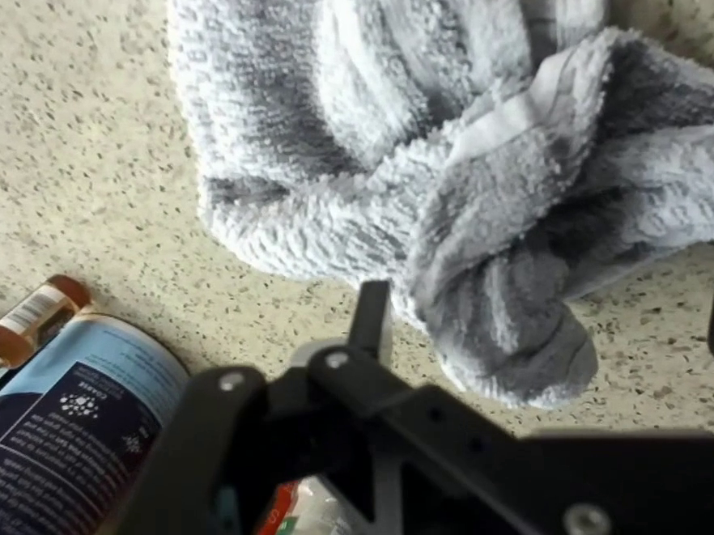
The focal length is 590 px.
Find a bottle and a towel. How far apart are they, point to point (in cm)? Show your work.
Bottle: pixel (24, 329), depth: about 30.6 cm
Towel: pixel (463, 147), depth: about 15.6 cm
Offset across the image: about 23.2 cm
Depth offset = 30.6 - 15.6 = 15.0 cm
Total distance = sqrt(offset across the image^2 + depth offset^2) = sqrt(23.2^2 + 15.0^2) = 27.6 cm
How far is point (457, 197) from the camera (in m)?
0.15
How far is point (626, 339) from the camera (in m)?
0.24
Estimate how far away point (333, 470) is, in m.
0.12
